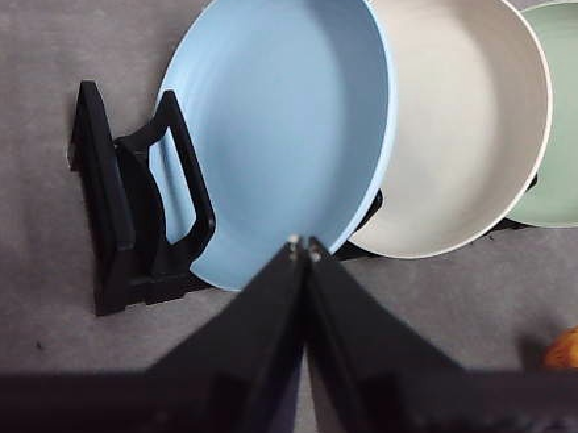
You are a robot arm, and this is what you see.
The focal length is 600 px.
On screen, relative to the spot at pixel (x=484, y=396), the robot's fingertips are higher.
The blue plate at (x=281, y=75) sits 26.4 cm from the gripper's fingertips.
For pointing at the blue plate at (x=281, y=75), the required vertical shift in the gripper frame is down.
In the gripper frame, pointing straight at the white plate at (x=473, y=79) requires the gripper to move down.
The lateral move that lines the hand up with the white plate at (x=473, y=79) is 11.7 cm right.
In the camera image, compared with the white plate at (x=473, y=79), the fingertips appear lower.
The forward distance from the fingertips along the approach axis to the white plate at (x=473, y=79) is 28.6 cm.
